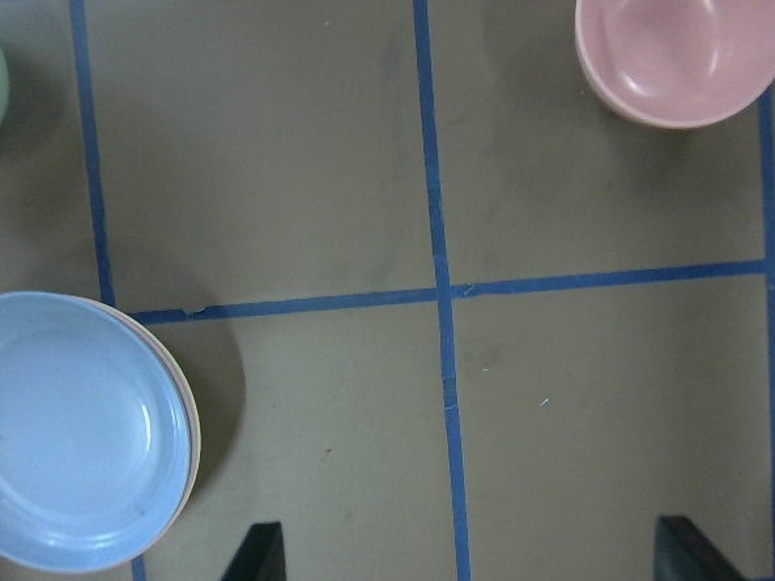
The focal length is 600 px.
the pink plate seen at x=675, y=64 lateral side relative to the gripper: right
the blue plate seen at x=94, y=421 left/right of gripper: left
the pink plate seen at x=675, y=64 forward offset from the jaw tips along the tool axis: 0.280 m
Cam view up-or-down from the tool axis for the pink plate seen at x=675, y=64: up
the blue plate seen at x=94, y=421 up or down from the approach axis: down
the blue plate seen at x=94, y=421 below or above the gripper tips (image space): above
